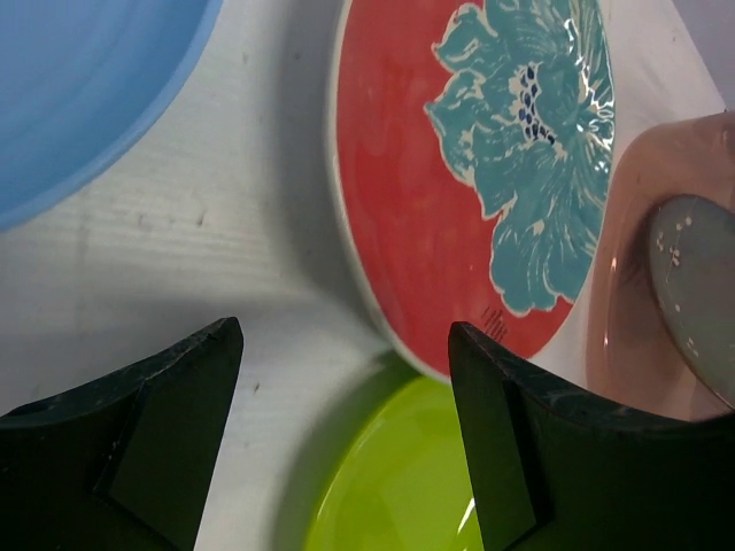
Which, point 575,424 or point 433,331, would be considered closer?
point 575,424

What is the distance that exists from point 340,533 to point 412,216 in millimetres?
138

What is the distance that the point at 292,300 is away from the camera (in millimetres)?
169

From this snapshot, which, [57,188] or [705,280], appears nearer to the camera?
[57,188]

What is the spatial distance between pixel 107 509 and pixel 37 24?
108mm

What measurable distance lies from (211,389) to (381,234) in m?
0.083

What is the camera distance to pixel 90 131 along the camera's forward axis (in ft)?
0.350

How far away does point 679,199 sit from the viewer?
0.416 meters

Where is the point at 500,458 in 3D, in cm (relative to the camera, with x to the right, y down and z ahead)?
(3.0, 3.7, 9.4)

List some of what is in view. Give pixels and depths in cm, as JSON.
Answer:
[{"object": "red flowered plate", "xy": [459, 195], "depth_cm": 20.8}, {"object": "green plate", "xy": [391, 482], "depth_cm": 21.1}]

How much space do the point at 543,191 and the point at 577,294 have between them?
0.065 m

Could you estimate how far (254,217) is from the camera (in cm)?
15.4

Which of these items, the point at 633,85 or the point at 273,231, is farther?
the point at 633,85

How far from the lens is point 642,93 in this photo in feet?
1.174

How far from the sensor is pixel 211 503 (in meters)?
0.158

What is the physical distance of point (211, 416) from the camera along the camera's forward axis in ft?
0.405

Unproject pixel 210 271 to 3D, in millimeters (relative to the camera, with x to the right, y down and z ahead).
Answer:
(-48, -3, 146)

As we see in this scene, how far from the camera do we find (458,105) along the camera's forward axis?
0.199 meters
